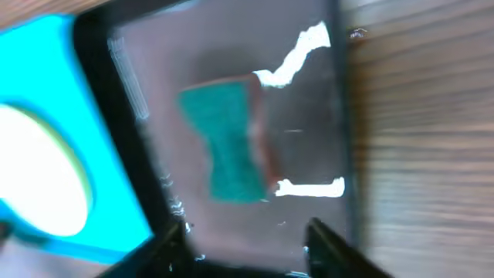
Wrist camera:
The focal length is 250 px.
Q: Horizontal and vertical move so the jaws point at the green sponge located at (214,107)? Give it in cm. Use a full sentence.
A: Lining up the fingers on the green sponge means moving them 2.4 cm left and 1.0 cm up.
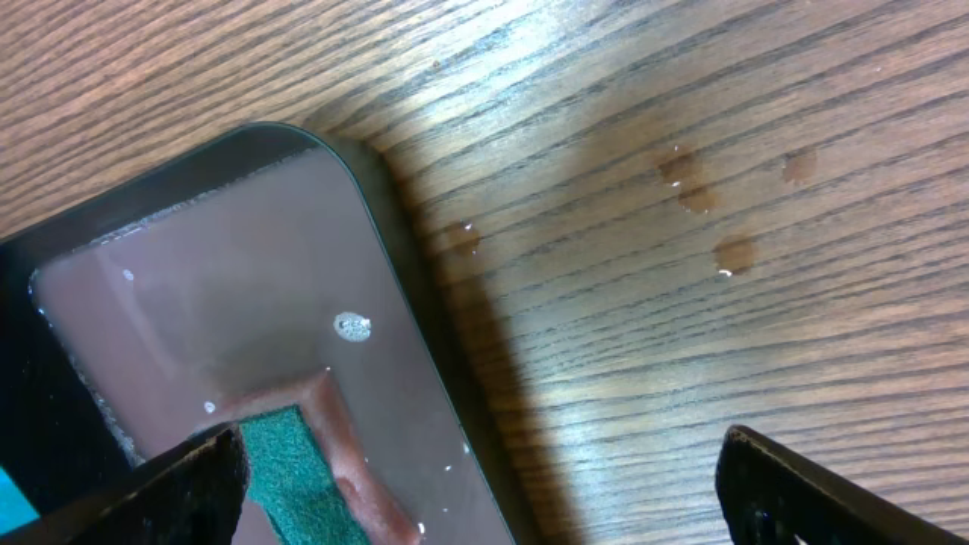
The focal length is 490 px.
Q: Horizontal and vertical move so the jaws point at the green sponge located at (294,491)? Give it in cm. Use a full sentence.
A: Lining up the fingers on the green sponge located at (294,491) means moving them 7.7 cm left and 9.5 cm down.
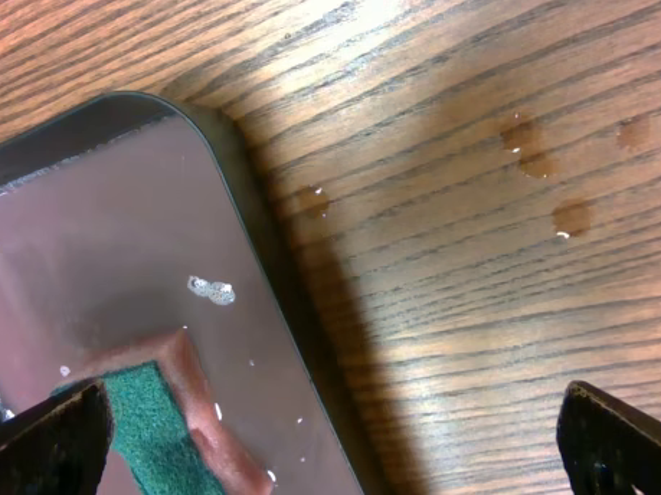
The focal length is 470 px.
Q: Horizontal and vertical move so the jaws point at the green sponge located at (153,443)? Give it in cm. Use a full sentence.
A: Lining up the fingers on the green sponge located at (153,443) means moving them 8.0 cm left and 9.8 cm down.
